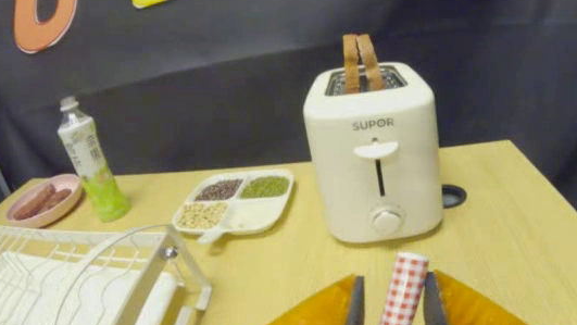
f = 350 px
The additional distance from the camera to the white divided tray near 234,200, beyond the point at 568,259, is 253 mm.
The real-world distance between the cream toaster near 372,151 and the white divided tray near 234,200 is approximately 260 mm.
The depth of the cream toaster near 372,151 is 277 mm.
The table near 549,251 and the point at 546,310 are 84 mm apart.
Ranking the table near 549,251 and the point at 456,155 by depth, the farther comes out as the point at 456,155.
